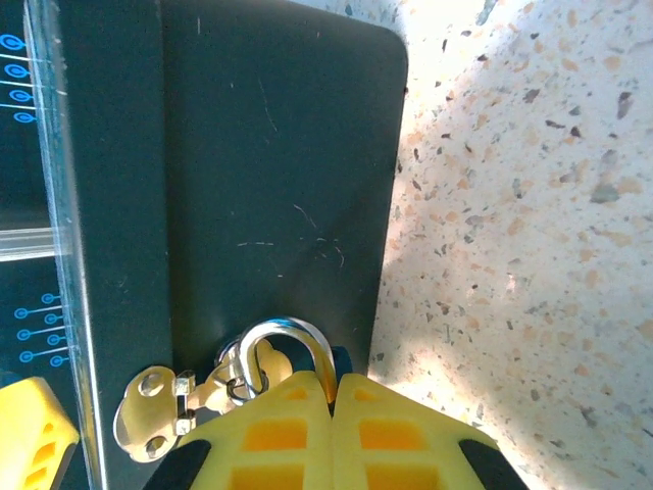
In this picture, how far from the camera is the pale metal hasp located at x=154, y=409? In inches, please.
3.4
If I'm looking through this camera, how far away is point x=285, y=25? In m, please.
0.079
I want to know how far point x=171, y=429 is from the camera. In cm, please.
8.9
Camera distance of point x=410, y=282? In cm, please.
10.6
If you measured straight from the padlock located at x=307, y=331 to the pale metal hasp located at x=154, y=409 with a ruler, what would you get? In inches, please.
1.5
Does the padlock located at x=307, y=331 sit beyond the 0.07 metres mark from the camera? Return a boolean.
True
